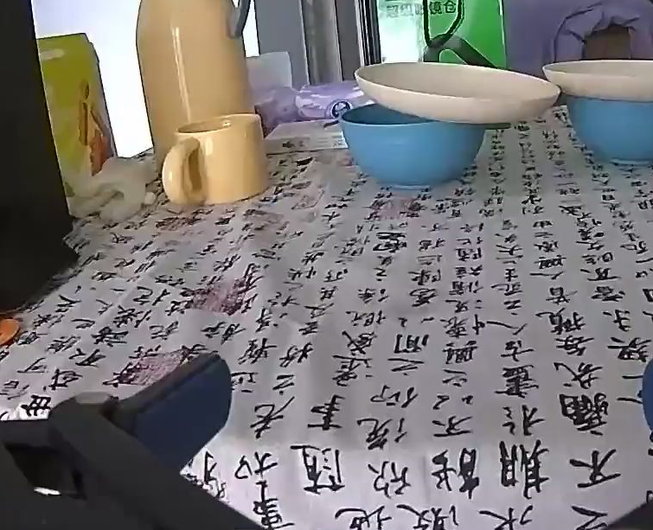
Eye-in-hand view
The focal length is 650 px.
1. Work out how far point (466,174) is from the camera's viewpoint.
[A] 64.0 centimeters [B] 33.8 centimeters
A
2. What's the distance from my viewpoint to point (560,41)?
[A] 386.9 centimeters [B] 136.3 centimeters [C] 229.7 centimeters
B
3. Tell me how far it is between point (607,315) and point (457,402).
[A] 11.1 centimeters [B] 22.6 centimeters
A
4. whether point (184,156) is farther from the viewer than point (607,315)
[A] No [B] Yes
B
5. What is the depth value of point (457,402)?
[A] 61.0 centimeters [B] 29.1 centimeters
B
